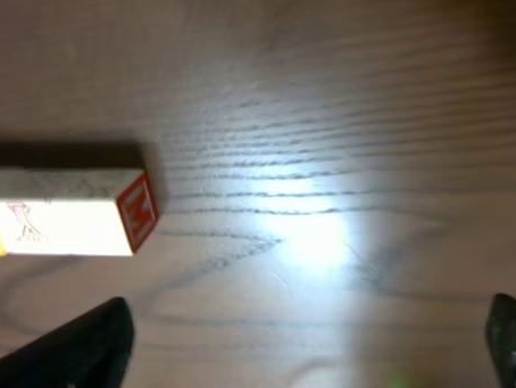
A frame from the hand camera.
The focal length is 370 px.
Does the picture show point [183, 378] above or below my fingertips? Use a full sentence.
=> Point [183, 378] appears below the fingertips in the picture.
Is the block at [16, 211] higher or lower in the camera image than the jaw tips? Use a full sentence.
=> The block at [16, 211] is higher in the camera image.
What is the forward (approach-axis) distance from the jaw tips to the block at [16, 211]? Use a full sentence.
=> Ignoring sideways offset, the block at [16, 211] is ahead of the fingertips along the gripper's axis by 6.8 centimeters.
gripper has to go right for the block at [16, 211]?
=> Nope.
